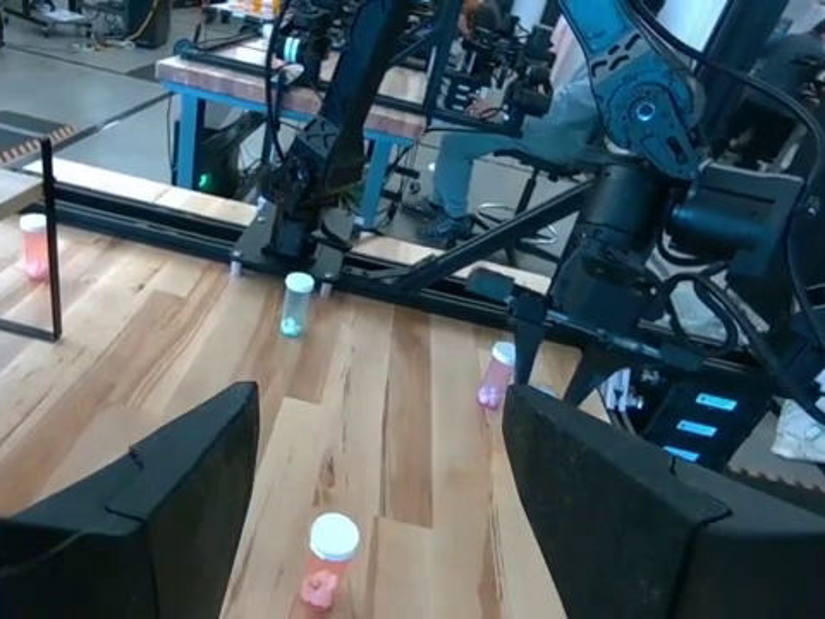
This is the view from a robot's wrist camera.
After releasing the pink bottle near (501, 368), which way in the camera image should the wrist move to get to the cap near (332, 539), right or left? Answer in JSON.
Answer: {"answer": "left"}
Sweeping the cap near (332, 539) farther from the pink bottle near (501, 368): fingers go on which side of the cap near (332, 539), right or left, in the camera view? Answer in JSON.
Answer: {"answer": "right"}
A rope from the camera is just long enough to reach the cap near (332, 539). Would it reach the pink bottle near (501, 368) too? Answer in JSON.
Answer: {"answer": "no"}
A robot ignoring depth compares the image sizes of the cap near (332, 539) and the pink bottle near (501, 368). Would it underestimate or overestimate the true size of the pink bottle near (501, 368) relative to the cap near (332, 539)? Answer in JSON.
Answer: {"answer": "underestimate"}
